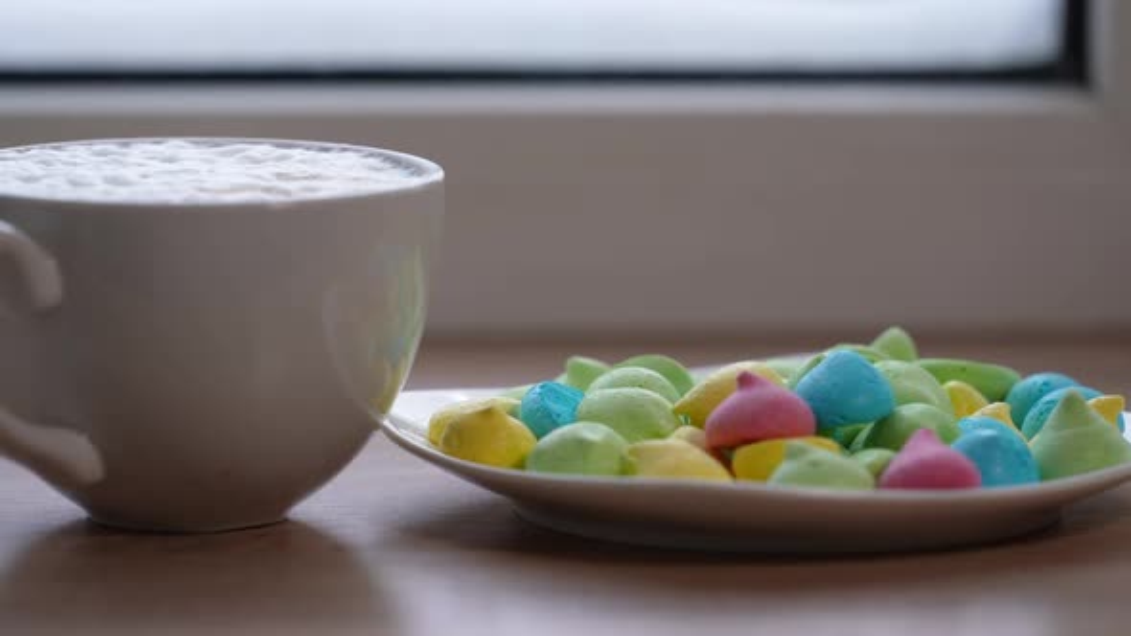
Length of the colorful meringue candy @ column 758, row 414 (longest side)? No need to be exact. Reply in plain English.
23 millimeters, roughly.

